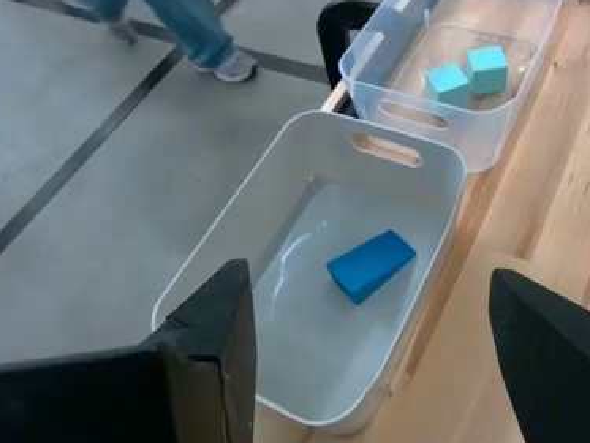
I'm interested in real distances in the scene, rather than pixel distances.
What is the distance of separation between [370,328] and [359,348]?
0.053 ft

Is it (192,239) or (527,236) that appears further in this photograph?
(192,239)

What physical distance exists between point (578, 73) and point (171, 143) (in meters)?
1.49

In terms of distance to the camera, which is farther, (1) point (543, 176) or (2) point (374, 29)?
(2) point (374, 29)

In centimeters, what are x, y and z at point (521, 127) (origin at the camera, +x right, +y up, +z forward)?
(19.6, 8.1, 41.8)

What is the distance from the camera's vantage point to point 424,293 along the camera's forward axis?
32.8cm

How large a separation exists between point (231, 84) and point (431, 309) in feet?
5.33

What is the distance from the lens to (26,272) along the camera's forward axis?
63.32 inches

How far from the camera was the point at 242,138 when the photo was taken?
66.49 inches

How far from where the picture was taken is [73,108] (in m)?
1.99

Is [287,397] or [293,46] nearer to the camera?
[287,397]

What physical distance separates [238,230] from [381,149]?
0.12 metres

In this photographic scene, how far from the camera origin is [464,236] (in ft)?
1.25

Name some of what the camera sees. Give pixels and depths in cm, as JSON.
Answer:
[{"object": "grey bin", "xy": [274, 247], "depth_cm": 40.6}]

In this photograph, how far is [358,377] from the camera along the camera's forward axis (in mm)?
344

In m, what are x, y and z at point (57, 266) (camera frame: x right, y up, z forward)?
(-0.676, -0.128, 1.593)

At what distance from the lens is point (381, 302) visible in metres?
0.37

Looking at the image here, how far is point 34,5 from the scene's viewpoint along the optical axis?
8.086ft
